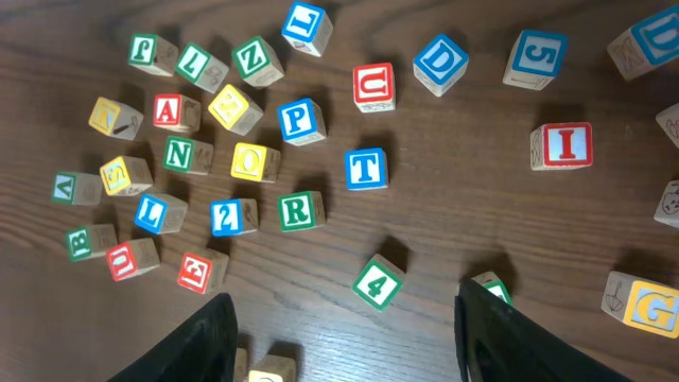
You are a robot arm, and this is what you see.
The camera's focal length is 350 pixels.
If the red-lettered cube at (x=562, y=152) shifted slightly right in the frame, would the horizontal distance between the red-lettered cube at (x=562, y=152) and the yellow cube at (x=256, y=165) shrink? No.
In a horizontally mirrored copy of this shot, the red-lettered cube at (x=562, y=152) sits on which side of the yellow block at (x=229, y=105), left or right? Left.
